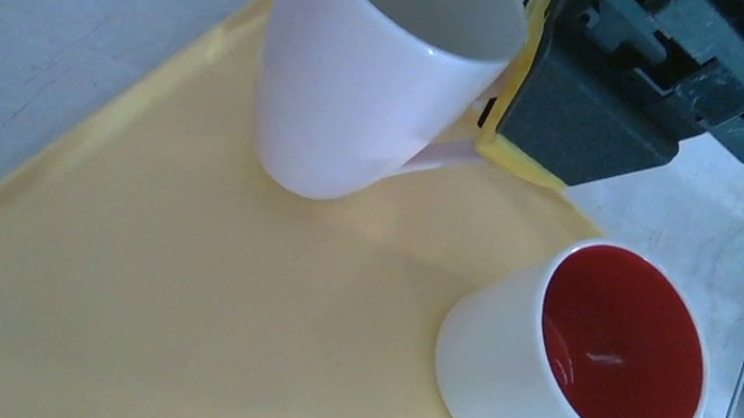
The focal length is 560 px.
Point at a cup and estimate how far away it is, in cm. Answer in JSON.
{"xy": [360, 59], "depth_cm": 16.1}
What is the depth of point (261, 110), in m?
0.21
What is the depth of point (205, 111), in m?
0.26
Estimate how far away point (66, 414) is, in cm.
20.3
